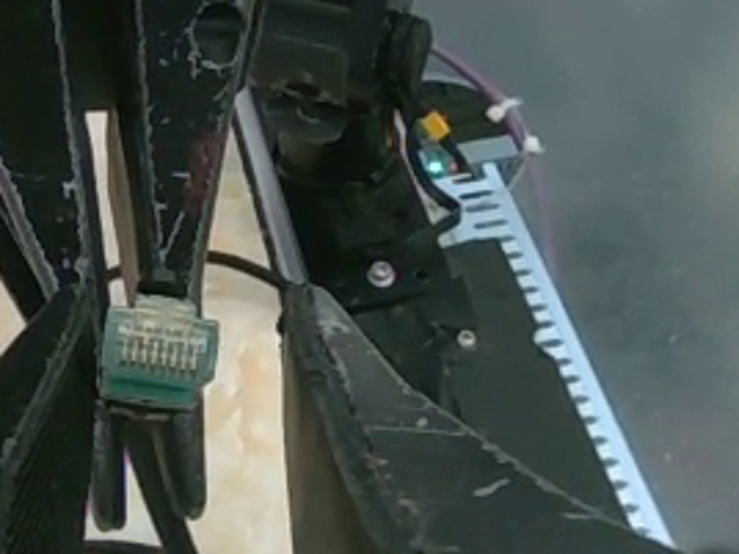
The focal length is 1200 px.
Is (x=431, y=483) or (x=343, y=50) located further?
(x=343, y=50)

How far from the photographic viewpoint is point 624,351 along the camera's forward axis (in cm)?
59.4

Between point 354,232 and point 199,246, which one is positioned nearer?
point 199,246

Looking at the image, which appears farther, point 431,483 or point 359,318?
point 359,318

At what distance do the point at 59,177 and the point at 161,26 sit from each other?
0.086ft

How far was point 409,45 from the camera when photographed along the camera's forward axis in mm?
546

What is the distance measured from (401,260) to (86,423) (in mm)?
482

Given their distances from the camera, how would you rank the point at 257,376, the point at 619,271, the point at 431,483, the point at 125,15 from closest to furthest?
the point at 431,483 < the point at 125,15 < the point at 257,376 < the point at 619,271

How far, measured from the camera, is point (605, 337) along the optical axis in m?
0.60

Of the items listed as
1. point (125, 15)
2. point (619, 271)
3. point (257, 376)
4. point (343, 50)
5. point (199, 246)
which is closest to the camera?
point (125, 15)

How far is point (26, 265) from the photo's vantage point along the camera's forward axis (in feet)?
0.65

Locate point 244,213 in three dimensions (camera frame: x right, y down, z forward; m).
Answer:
(-0.070, -0.035, 0.645)

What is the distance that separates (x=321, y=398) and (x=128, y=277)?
0.07 meters

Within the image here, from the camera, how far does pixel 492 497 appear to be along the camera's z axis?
87 millimetres

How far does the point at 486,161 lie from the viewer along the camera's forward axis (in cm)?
66.1

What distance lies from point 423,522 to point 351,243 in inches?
20.97

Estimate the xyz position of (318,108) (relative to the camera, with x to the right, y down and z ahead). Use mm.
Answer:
(-26, -81, 573)

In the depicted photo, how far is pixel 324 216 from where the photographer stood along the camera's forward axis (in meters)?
0.62

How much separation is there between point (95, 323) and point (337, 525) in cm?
5.0

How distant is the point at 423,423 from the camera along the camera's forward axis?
0.339 ft

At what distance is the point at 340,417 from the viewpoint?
104mm

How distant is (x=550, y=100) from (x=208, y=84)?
0.55 meters

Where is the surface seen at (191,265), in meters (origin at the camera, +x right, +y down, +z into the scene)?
(-0.027, -0.002, 0.178)
